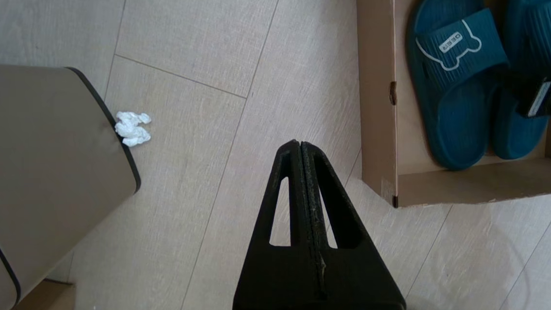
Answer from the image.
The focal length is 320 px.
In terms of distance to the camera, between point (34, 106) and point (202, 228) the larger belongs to point (202, 228).
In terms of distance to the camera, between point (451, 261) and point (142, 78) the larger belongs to point (451, 261).
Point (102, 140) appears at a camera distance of 496 millimeters.
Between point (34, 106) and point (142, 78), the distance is 162 millimeters.
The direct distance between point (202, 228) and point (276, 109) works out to 258 millimeters.
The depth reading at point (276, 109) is 540 millimeters.
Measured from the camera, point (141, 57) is 503 millimeters away.
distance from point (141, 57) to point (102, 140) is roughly 145 millimeters
